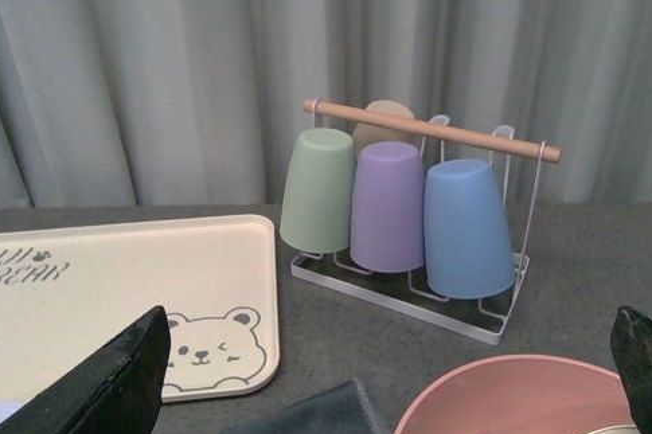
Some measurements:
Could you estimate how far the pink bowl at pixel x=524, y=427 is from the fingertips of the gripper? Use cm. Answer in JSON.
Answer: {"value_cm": 31.2}
